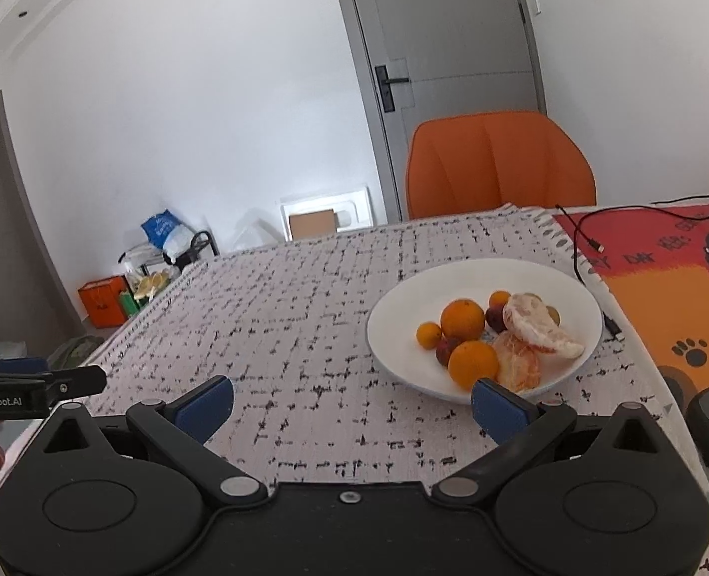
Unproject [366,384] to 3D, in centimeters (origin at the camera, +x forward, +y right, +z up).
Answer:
(30.9, 1.0, -8.1)

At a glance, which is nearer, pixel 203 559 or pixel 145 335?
pixel 203 559

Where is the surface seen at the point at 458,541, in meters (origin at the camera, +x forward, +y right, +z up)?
(0.043, 0.015, -0.037)

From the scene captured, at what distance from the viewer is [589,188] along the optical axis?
28.73 inches

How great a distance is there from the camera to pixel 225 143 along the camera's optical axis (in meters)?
1.772

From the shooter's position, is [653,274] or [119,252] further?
[119,252]

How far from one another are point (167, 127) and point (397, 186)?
4.279ft

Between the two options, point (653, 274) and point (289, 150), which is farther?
point (289, 150)

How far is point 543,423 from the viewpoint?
76 mm

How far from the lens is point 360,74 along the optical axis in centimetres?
154.0

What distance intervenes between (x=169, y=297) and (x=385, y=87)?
1.436 meters

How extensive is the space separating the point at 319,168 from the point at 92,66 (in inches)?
64.29

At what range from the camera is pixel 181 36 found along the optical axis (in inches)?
58.45

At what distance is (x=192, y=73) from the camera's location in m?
1.589

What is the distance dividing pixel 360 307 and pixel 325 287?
7.4 centimetres

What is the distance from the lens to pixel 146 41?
58.67 inches

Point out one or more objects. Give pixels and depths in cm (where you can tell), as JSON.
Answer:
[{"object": "black cable", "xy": [593, 243]}, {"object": "large orange", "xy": [462, 318], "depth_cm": 30.7}, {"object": "white plate", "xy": [390, 320], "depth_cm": 33.9}, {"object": "small orange", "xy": [428, 334], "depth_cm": 31.9}]

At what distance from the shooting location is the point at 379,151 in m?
1.711
